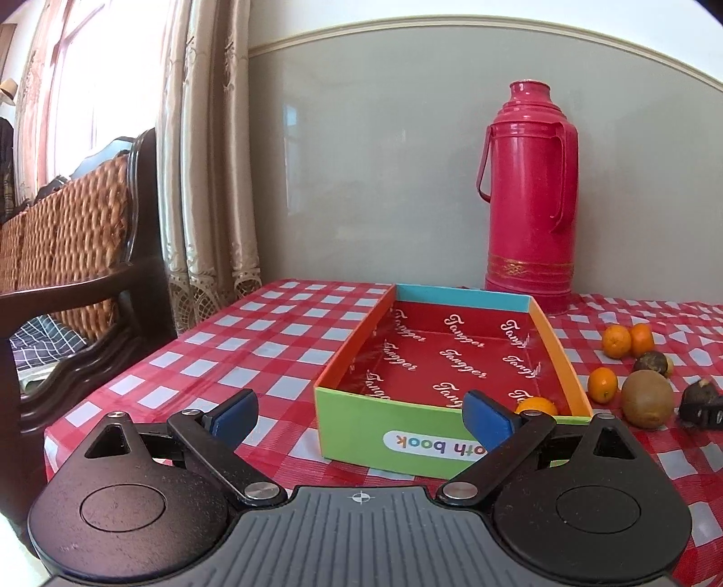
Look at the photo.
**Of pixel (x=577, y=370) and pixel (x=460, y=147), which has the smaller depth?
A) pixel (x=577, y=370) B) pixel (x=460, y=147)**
A) pixel (x=577, y=370)

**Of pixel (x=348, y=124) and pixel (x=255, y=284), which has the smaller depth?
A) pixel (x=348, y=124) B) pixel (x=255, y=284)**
A) pixel (x=348, y=124)

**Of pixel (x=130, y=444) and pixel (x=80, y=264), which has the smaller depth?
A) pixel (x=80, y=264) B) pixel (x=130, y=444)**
B) pixel (x=130, y=444)

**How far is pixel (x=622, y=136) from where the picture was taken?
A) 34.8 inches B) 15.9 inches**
B) 15.9 inches

